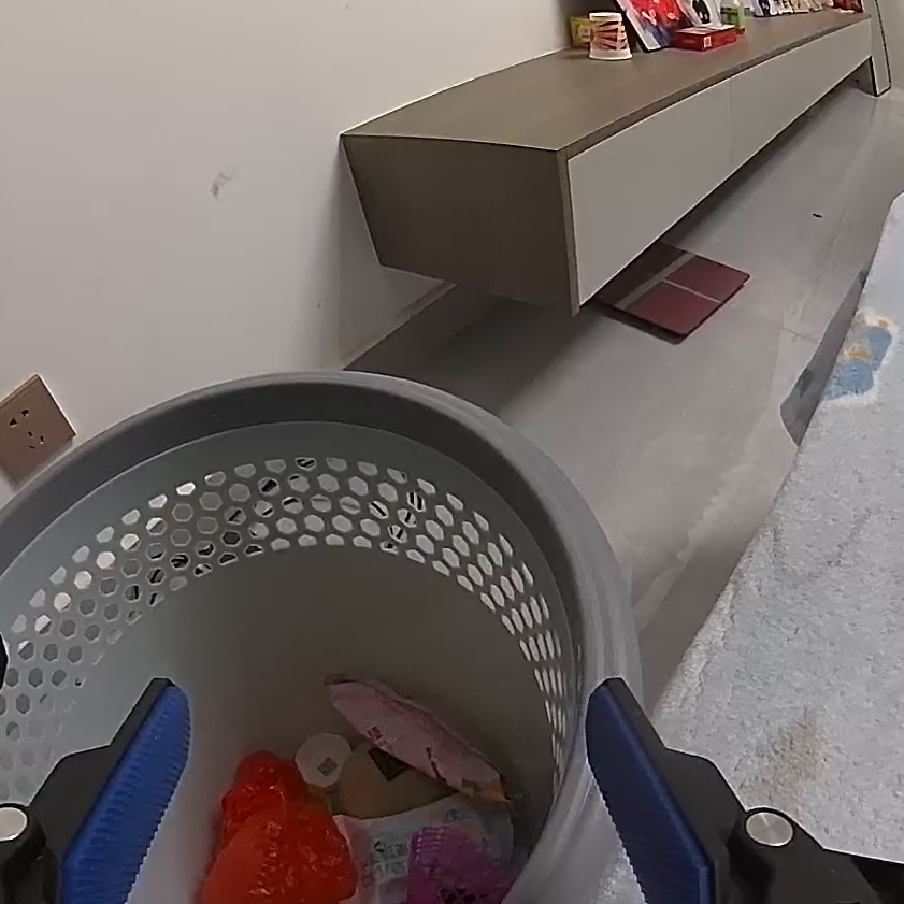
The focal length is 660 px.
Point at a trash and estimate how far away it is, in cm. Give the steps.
Location: (386, 717)
Endpoints: (326, 684), (501, 784)
Apparent size = sqrt((501 - 326)**2 + (784 - 684)**2) = 202 px
Physical size ~ 11.7 cm
Distance from the camera = focal length * physical size / apparent size = 660 * 11.7 / 202 = 38.2 cm
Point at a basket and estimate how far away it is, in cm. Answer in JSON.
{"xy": [249, 543], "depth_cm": 31.8}
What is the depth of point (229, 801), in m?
0.362
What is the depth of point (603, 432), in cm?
84.5
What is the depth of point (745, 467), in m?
0.752
